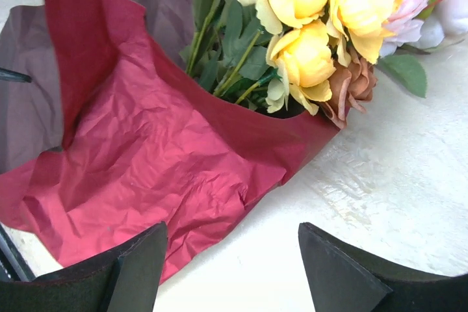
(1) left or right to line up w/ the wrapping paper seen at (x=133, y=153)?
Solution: left
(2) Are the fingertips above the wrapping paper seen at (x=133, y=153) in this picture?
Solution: no
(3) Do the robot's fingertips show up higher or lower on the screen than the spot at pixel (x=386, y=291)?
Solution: higher
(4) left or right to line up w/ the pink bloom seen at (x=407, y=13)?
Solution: right
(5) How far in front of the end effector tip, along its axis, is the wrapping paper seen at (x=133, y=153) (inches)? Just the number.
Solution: 5.0
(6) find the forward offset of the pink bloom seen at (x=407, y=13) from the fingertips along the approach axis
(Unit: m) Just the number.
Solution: 0.062
